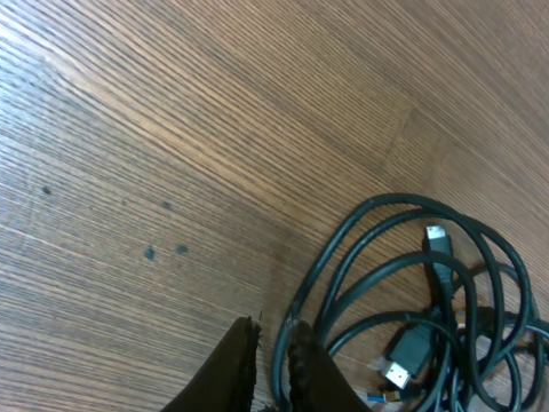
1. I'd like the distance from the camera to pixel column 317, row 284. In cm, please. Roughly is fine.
Roughly 20 centimetres
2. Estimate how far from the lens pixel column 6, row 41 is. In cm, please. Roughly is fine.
Roughly 14 centimetres
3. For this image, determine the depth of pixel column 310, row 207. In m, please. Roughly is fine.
Roughly 0.20 metres
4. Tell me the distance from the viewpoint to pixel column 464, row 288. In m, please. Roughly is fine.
Roughly 0.24 metres
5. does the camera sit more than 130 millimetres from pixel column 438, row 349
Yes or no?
Yes
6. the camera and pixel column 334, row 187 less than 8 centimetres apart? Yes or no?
No
